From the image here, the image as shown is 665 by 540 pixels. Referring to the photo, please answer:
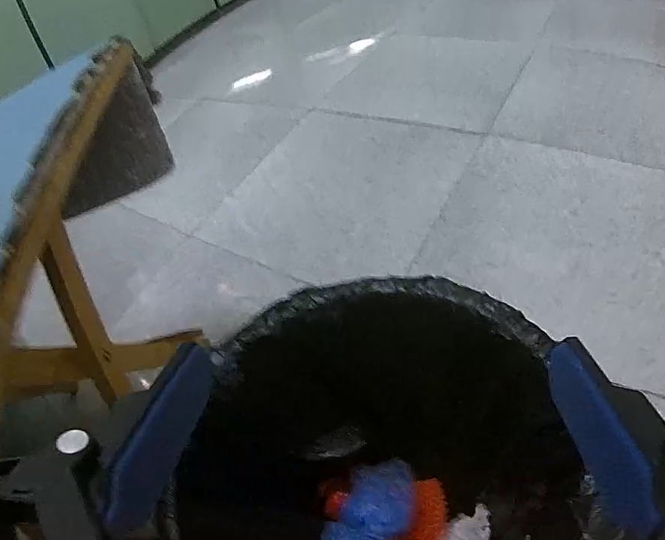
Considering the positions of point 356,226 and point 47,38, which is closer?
point 356,226

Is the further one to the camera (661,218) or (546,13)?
(546,13)

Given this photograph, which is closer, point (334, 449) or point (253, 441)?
point (253, 441)

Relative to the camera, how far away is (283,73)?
143.7 cm

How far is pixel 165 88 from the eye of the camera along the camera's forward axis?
65.58 inches

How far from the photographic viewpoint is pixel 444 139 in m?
0.996

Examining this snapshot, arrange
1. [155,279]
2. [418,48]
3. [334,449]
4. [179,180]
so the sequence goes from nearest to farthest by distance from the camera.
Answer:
[334,449]
[155,279]
[179,180]
[418,48]

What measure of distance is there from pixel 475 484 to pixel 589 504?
22.5 centimetres

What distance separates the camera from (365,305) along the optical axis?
40.0cm

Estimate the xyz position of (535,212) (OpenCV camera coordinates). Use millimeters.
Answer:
(373, -101, 793)

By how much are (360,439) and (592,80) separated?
1.066 metres

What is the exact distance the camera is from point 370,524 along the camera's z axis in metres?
0.451

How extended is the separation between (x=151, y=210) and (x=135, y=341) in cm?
40.9

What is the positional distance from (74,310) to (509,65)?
1.199 meters

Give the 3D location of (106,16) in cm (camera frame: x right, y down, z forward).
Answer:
(-103.2, -106.1, 163.7)

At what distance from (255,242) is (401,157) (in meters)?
0.368

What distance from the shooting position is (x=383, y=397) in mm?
467

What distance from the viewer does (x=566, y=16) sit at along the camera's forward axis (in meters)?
1.254

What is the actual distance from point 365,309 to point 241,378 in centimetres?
12.9

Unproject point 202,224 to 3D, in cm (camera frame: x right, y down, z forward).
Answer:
(-29.9, -9.9, 103.3)

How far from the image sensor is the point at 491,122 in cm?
98.9

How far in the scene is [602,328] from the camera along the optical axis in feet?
2.026

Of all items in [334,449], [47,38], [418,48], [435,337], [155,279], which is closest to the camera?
[435,337]
